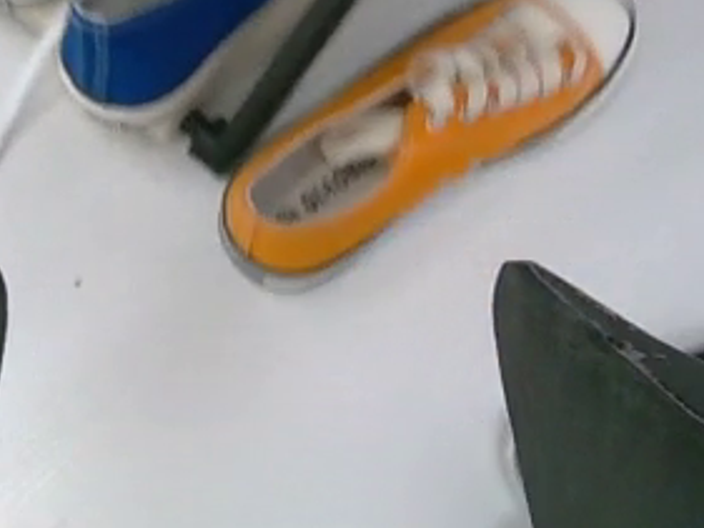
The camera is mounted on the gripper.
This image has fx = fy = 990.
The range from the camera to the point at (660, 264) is 51.8 cm.
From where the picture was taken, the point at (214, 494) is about 45.1 cm away.
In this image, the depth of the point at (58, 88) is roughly 48.8 cm.
